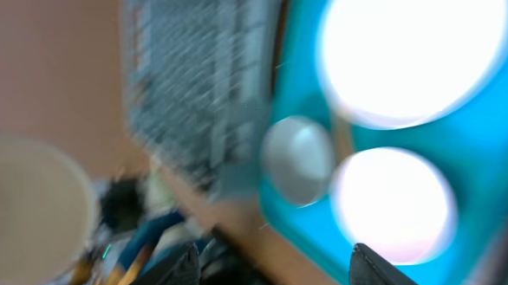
(1) How much do the fingers need to go left or right to get in line with the smaller white dish near (297, 148)? Round it. Say it as you would aloud.
Solution: right by three centimetres
